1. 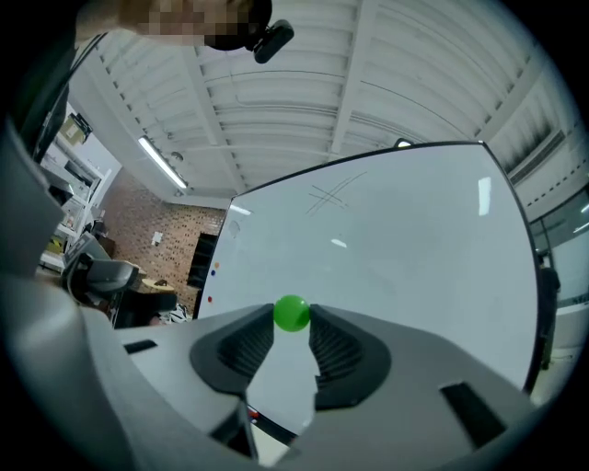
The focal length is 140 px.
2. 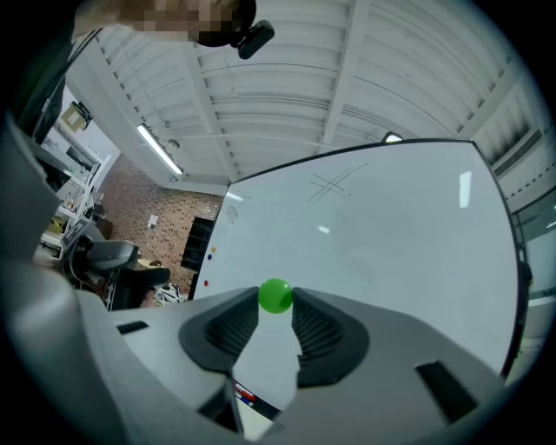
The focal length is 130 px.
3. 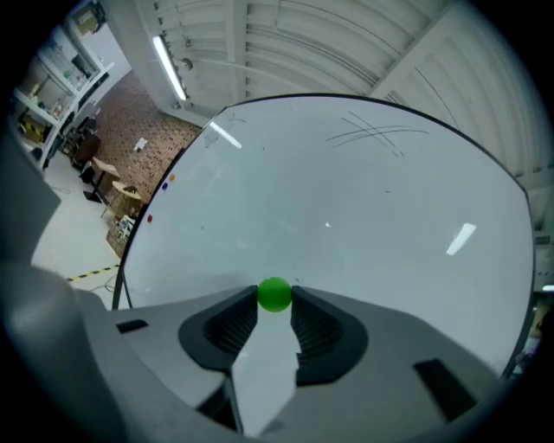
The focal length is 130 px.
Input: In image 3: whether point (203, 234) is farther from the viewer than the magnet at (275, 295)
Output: Yep
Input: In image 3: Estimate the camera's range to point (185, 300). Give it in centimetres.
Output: 18.7 cm
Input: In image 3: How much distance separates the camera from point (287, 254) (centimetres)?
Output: 16.1 cm
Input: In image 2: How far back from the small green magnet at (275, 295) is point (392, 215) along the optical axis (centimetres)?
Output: 15.7 cm
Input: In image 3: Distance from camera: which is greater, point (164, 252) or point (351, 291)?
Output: Point (164, 252)
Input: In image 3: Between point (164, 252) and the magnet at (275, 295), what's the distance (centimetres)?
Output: 30.8 cm
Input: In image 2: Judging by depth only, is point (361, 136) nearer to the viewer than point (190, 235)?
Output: Yep
